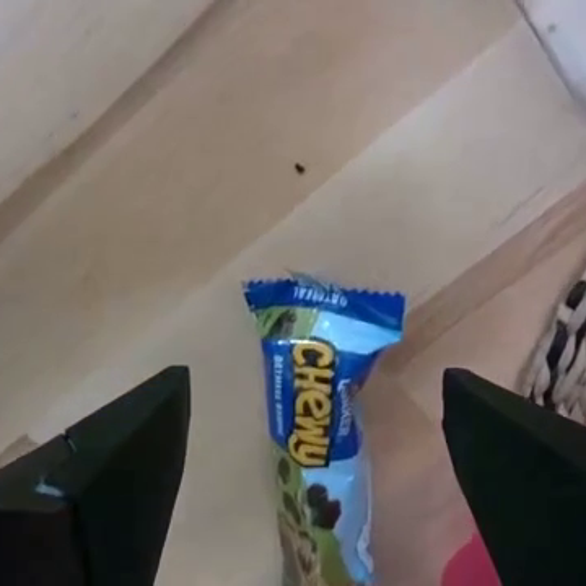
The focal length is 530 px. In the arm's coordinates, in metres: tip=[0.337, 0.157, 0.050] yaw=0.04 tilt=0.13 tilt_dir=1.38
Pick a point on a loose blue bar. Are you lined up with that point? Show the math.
Loose blue bar: pixel (316, 438)
Where the gripper would land: (307, 360)
Gap right in the image ≈ 0.002 m
Gap up in the image ≈ -0.020 m
Image right, in the arm's axes = (cos(yaw), sin(yaw)) = (cos(0.04), sin(0.04)) = (0.999, 0.040)
Image up, in the arm's axes = (-sin(yaw), cos(yaw)) = (-0.040, 0.999)
Move = gap right × image right + gap up × image up = 0.002 × (0.999, 0.040) + (-0.020) × (-0.040, 0.999) = (0.003, -0.020) m
New position = tip + move = (0.337, 0.157) + (0.003, -0.020) = (0.340, 0.137) m
Distance to move = √(0.003² + (-0.020)²) = 0.02022 m
Lined up (within 0.02 m)? 0.02022 ≥ 0.02, so no
